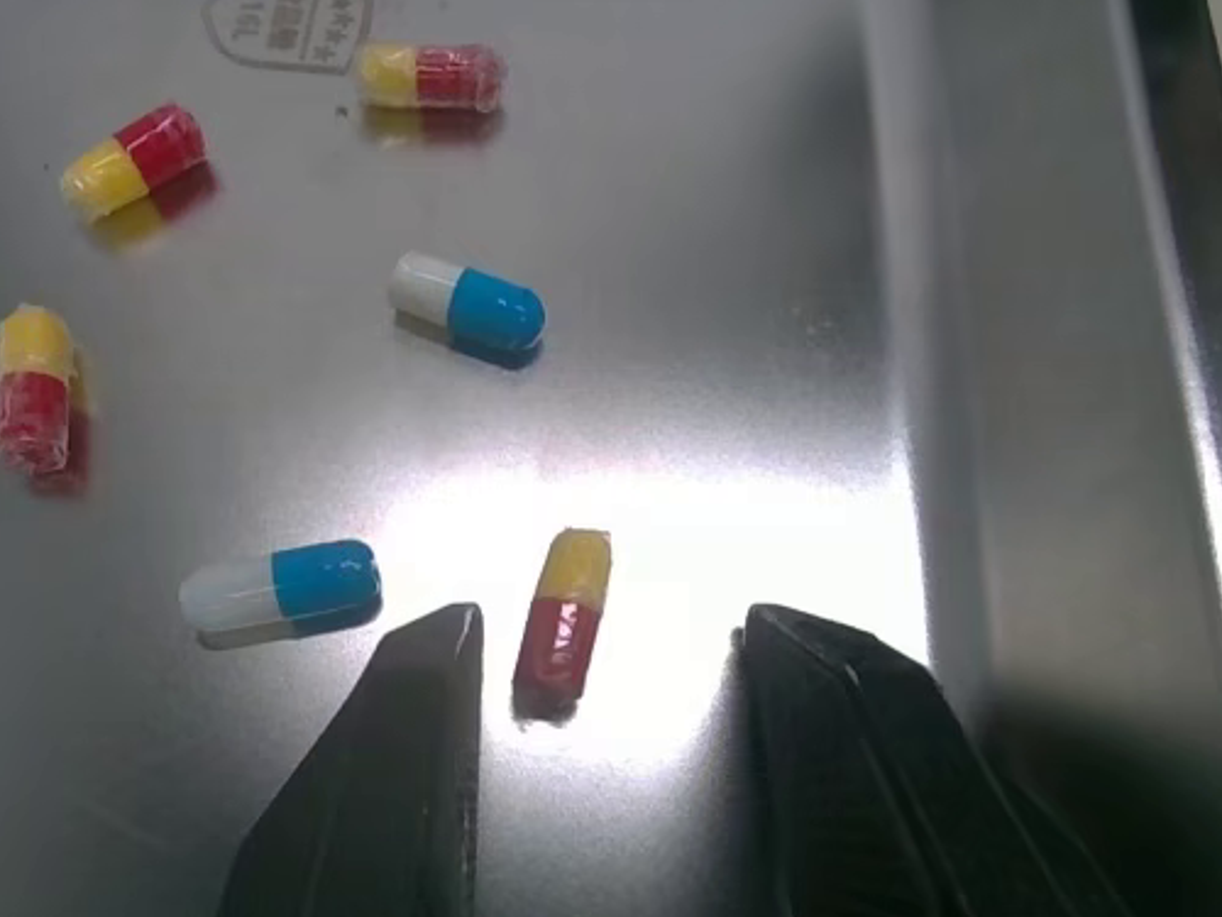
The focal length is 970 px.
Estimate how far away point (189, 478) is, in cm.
11.1
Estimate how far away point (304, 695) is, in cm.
10.2
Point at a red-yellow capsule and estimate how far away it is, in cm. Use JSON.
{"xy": [565, 610], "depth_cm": 10.0}
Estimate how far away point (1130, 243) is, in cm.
9.9
